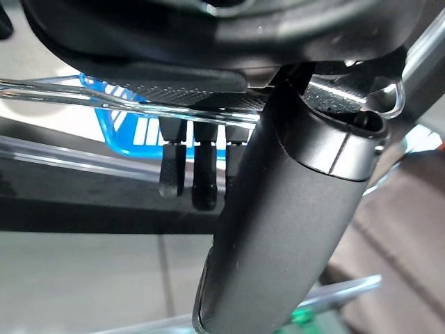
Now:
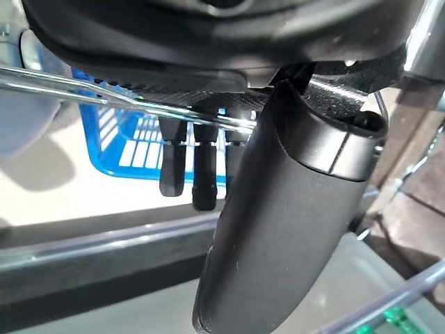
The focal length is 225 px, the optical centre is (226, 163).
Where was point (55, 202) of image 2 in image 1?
out of view
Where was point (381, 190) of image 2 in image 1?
hidden
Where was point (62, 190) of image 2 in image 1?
out of view
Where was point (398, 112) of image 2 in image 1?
hidden
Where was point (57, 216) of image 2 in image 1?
out of view
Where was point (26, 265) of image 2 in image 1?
out of view
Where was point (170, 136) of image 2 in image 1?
moved
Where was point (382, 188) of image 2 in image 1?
hidden
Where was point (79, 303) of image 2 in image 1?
out of view
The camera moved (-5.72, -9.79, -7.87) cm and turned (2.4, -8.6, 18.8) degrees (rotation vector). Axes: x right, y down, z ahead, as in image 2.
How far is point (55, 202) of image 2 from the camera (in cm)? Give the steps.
Match in image 1: out of view, so can't triangulate
Depth ≈ 68.6 cm
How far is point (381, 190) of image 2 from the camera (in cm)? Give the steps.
Match in image 1: hidden, so can't triangulate
Depth ≈ 121.2 cm
